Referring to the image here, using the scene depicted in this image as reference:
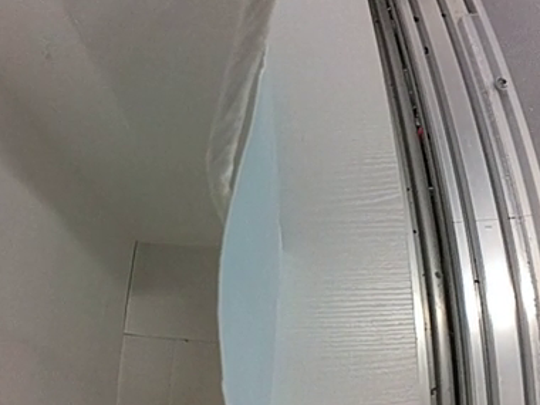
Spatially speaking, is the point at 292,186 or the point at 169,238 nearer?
the point at 169,238

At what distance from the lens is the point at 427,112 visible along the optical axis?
0.39 m

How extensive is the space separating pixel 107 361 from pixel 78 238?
0.09 meters

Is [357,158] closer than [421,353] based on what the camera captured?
No

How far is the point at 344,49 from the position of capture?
42.1cm

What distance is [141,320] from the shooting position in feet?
1.07

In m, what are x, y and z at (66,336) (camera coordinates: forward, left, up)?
(0.265, 0.122, -0.081)

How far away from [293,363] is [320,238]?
0.307 feet

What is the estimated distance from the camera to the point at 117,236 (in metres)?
0.32

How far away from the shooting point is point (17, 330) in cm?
22.8

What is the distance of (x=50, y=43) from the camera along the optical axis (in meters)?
0.18

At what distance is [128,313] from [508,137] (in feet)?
1.08

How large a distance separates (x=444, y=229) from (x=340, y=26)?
8.35 inches

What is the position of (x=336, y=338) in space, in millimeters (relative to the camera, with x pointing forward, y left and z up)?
(328, -47, -95)

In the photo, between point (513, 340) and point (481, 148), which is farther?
point (481, 148)

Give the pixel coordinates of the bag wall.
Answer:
(14, 216)

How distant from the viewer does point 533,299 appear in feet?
1.05

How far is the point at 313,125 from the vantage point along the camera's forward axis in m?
0.39
